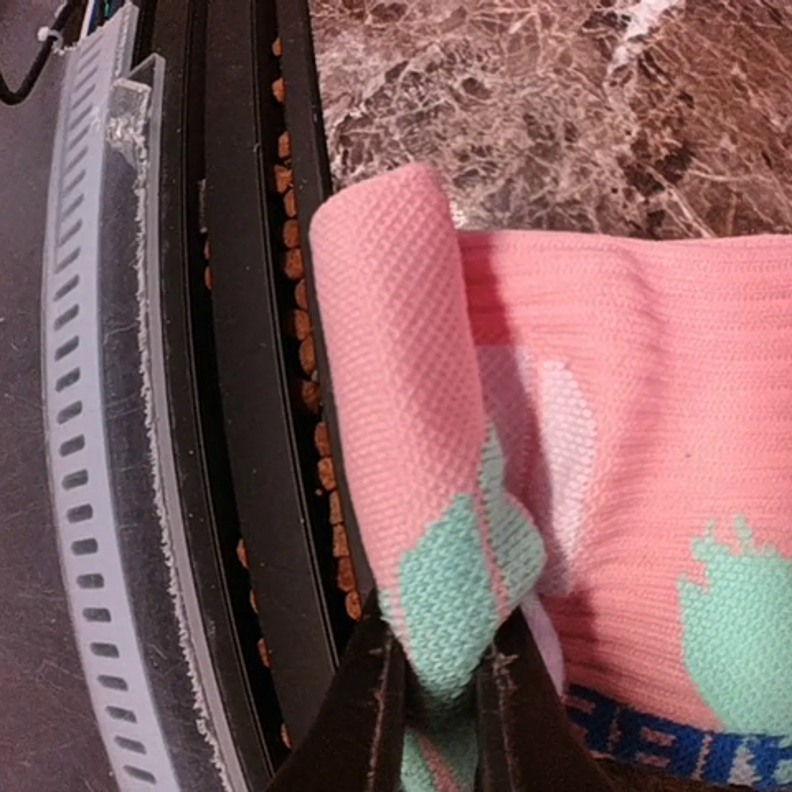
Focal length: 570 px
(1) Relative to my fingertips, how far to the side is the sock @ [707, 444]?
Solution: 3.9 cm to the right
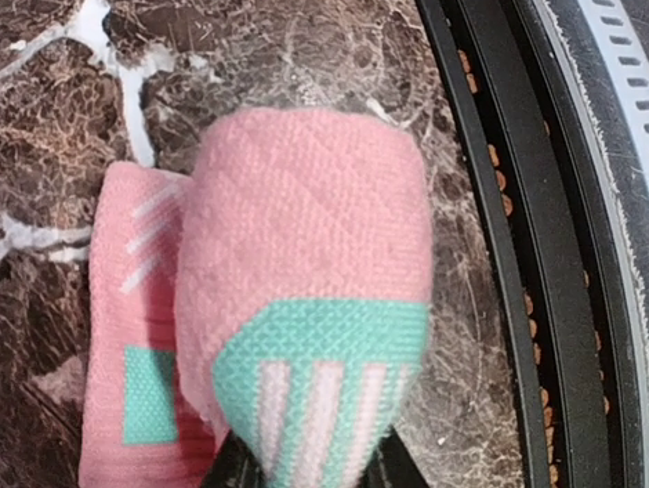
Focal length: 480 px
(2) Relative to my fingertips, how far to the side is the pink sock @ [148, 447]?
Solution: 3.7 cm to the left
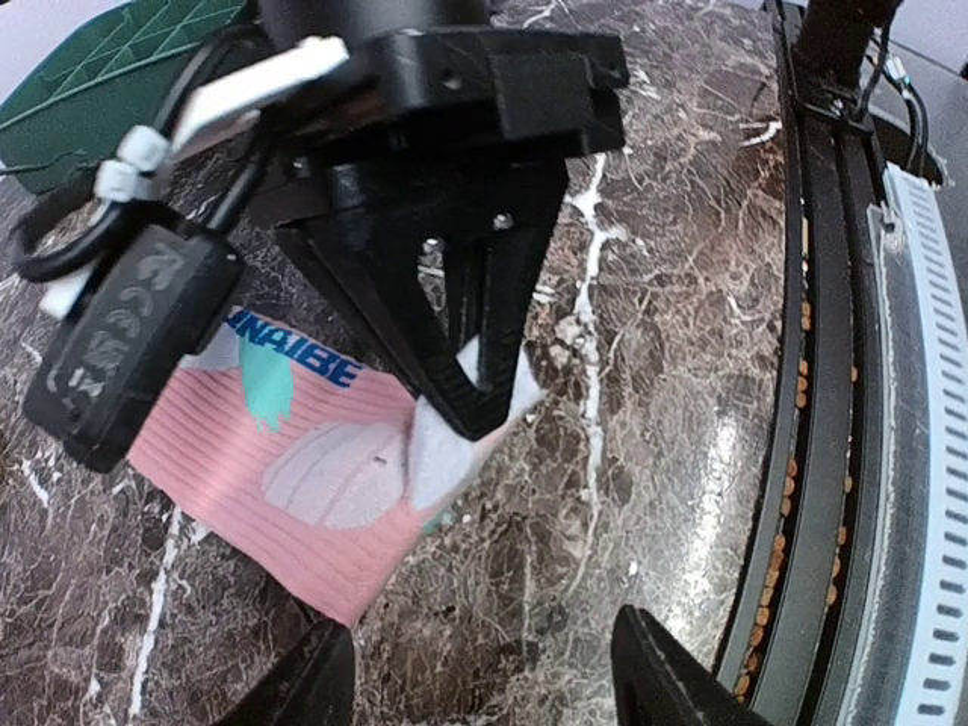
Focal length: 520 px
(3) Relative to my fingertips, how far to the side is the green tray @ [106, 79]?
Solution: 25.1 cm to the left
